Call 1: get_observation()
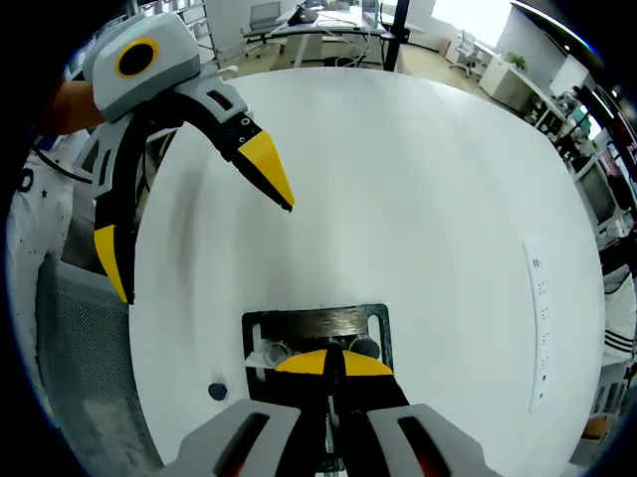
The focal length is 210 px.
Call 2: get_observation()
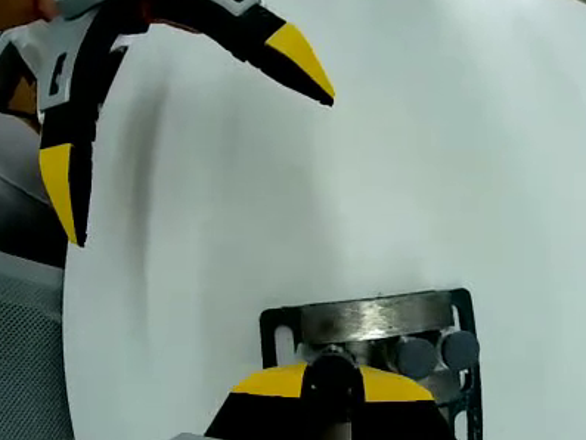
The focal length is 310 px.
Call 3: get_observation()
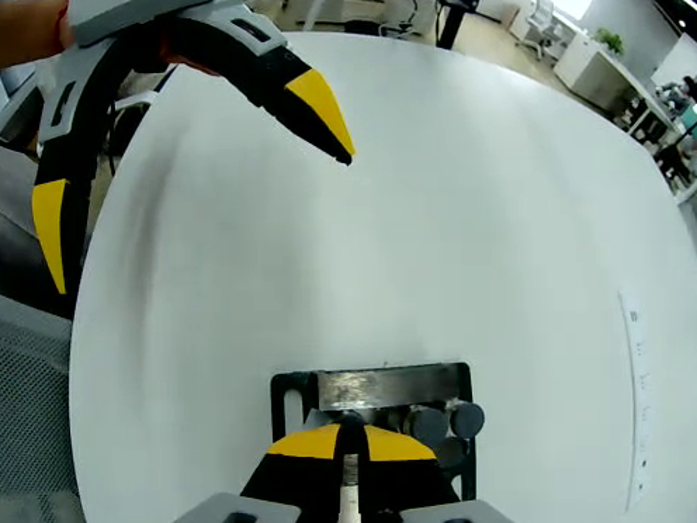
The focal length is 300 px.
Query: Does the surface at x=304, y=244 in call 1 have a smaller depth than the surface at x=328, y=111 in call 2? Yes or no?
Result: Yes.
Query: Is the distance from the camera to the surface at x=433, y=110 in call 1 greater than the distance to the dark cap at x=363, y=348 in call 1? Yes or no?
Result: Yes.
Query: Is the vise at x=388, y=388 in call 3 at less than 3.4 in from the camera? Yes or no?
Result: No.
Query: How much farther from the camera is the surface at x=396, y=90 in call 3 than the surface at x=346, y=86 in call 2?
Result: 2.8 in.
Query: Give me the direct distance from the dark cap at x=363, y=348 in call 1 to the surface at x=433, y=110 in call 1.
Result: About 16.3 in.
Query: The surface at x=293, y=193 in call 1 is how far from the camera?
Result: About 9.0 in.
